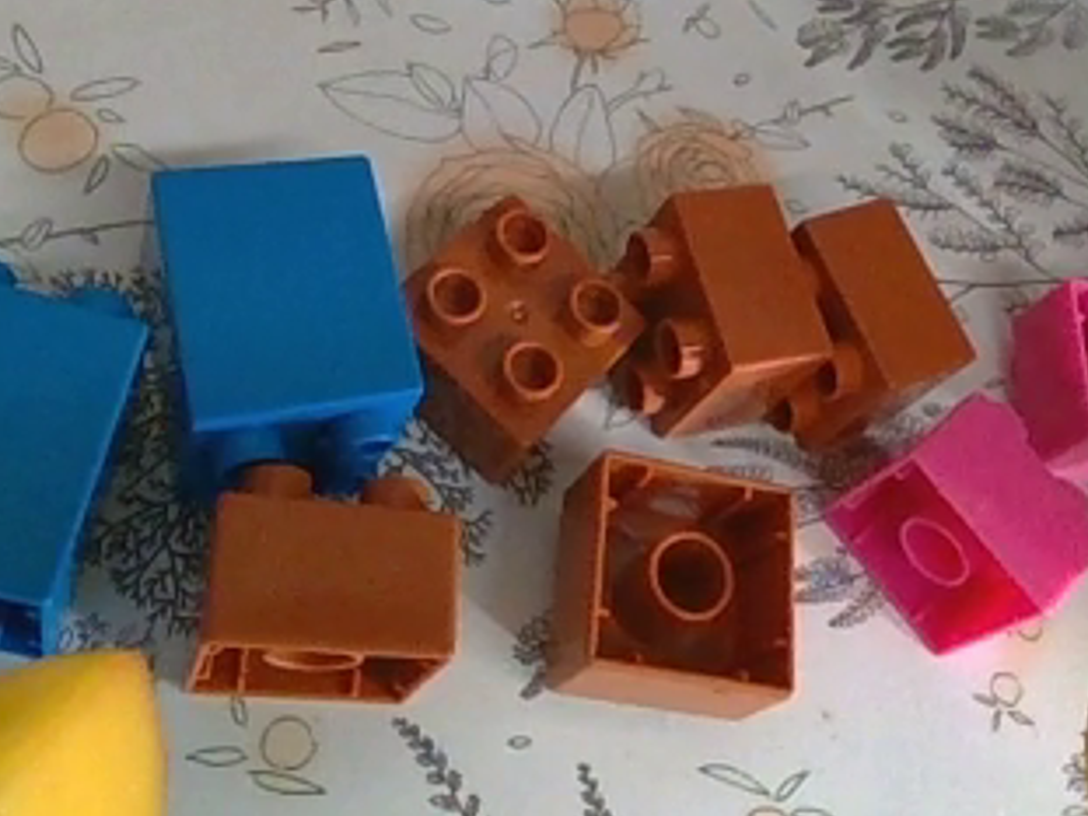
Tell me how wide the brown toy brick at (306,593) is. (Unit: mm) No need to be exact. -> ~31 millimetres
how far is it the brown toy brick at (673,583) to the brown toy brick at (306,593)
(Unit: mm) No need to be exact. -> ~60 millimetres
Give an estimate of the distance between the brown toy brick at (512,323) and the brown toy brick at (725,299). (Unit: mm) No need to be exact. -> ~33 millimetres
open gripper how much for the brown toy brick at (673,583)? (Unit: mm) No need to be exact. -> ~34 millimetres
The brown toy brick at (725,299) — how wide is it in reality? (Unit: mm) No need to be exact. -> ~27 millimetres
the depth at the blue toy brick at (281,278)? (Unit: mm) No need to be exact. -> ~189 millimetres
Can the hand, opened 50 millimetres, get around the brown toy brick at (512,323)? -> Yes
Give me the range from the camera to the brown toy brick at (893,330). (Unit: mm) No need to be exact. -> ~221 millimetres
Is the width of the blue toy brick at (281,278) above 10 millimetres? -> Yes
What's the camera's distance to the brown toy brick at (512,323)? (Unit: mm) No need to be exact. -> ~212 millimetres
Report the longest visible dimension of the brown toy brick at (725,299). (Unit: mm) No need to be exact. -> ~39 millimetres
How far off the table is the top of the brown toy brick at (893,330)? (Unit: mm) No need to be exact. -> ~32 millimetres
